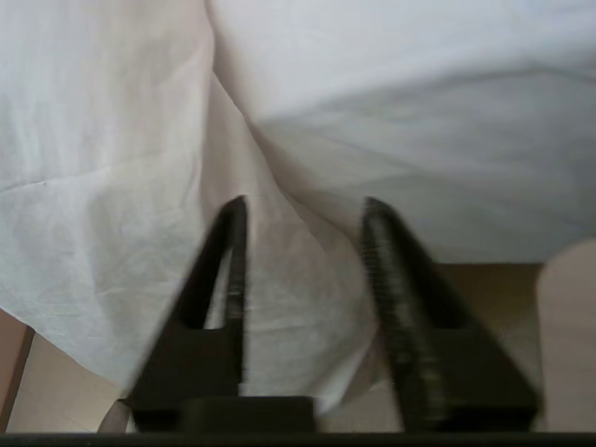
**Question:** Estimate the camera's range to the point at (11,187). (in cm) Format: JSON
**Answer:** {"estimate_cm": 22.3}

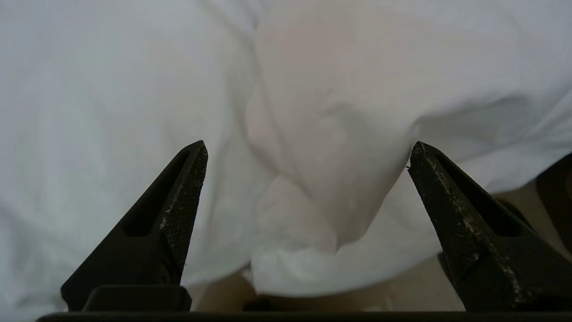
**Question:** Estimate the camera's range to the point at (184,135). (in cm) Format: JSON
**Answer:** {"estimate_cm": 23.7}

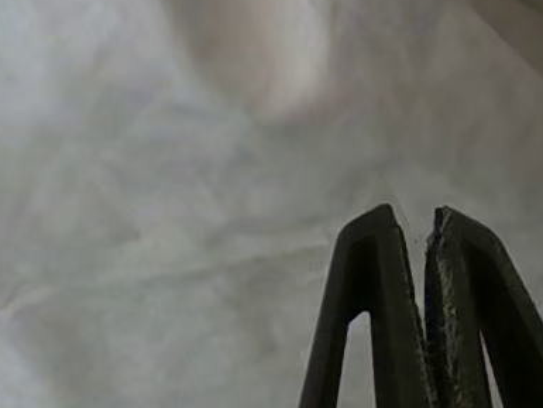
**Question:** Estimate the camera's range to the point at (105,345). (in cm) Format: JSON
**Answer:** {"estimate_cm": 26.9}

